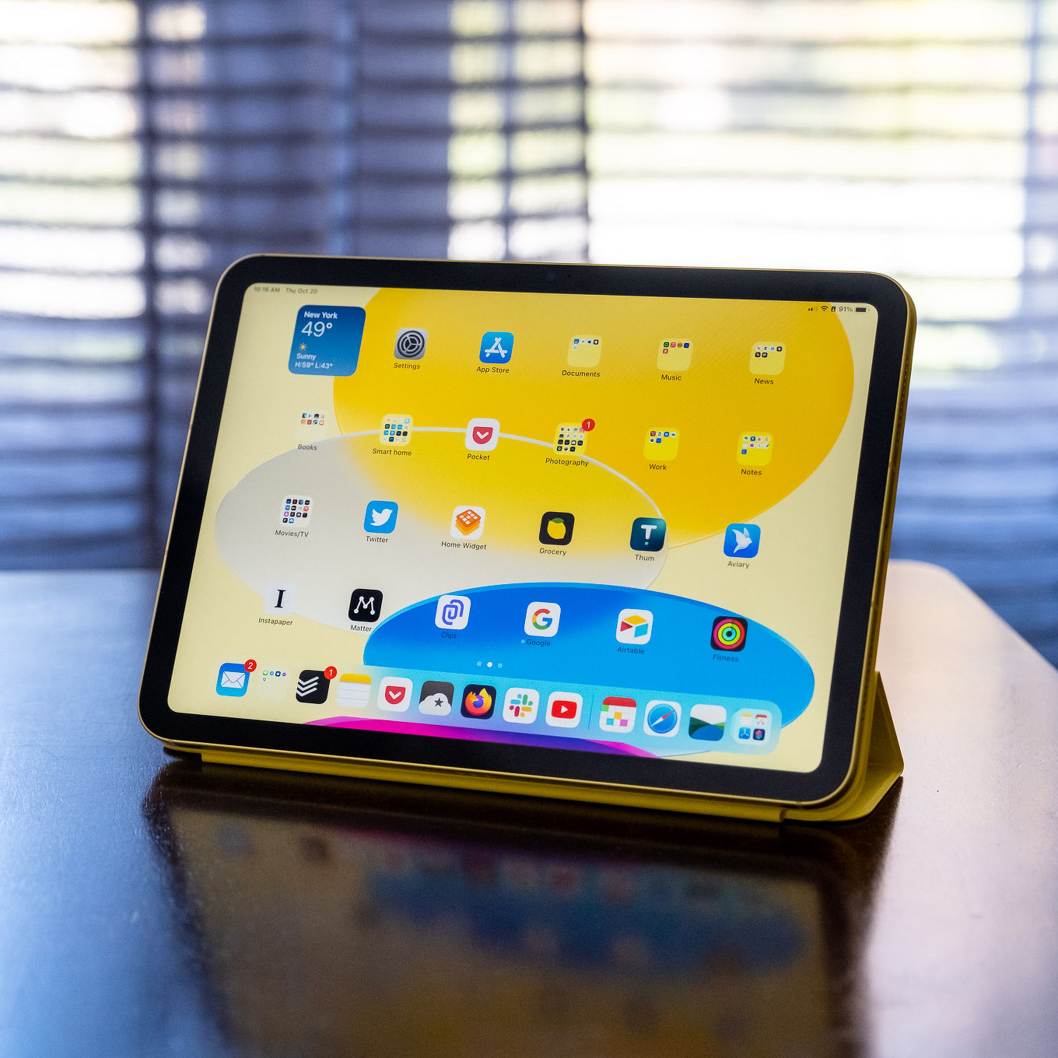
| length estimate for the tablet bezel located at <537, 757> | 244 mm |
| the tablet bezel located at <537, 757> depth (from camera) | 515 mm |
